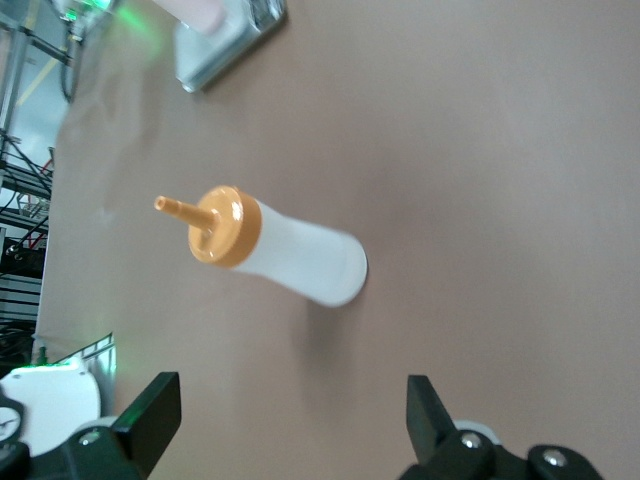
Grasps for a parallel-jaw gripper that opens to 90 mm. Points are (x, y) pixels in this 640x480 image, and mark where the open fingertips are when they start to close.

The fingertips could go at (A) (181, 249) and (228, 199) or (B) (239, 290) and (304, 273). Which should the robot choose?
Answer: A

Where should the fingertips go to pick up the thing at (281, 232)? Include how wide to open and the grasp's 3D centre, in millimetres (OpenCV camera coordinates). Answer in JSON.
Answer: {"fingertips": [[175, 238], [223, 183]], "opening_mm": 52, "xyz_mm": [-81, -20, 254]}

